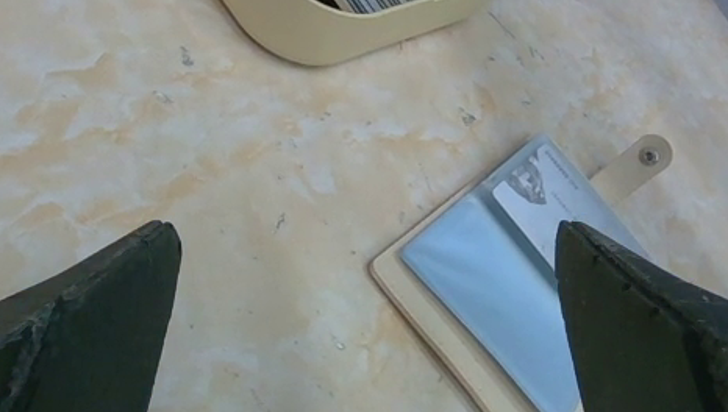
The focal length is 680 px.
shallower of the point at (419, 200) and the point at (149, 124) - The point at (149, 124)
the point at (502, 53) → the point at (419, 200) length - 146 mm
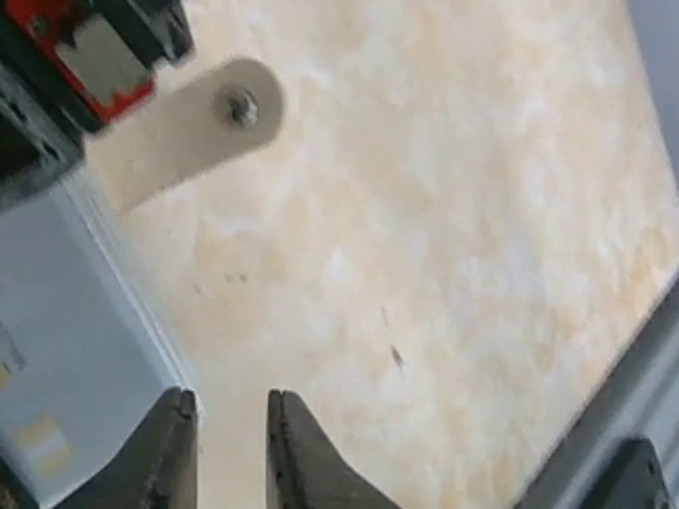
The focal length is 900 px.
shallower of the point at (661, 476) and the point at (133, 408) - The point at (133, 408)
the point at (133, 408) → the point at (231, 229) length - 76 mm
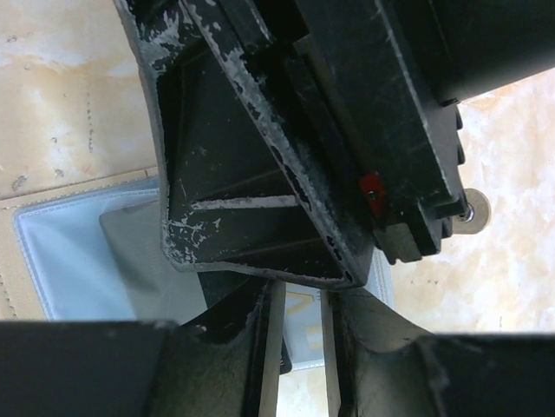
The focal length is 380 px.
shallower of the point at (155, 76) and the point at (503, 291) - The point at (155, 76)
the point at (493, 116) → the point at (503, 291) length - 113 mm
